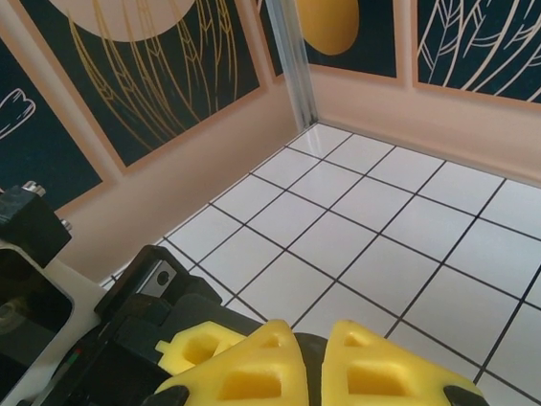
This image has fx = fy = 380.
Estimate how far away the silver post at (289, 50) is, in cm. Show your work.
Actual size ≈ 5.5 cm
Opposite edges: (278, 53), (304, 48)
Apparent size = √((304 - 278)² + (53 - 48)²) = 26 px
Distance from the camera = focal length · actual size / apparent size = 380 · 5.5 / 26 = 80.4 cm
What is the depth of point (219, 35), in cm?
67.0
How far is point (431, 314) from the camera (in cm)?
44.6
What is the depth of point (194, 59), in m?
0.653
